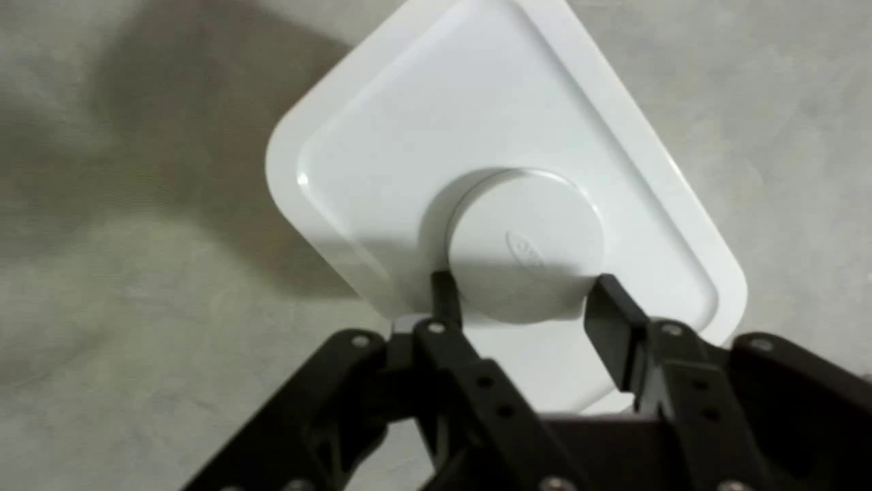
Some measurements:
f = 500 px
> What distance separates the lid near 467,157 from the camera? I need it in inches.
6.3 in
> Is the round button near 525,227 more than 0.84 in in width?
yes
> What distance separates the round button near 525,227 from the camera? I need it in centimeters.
15.7 cm
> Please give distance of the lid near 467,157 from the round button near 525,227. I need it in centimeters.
2.9 cm
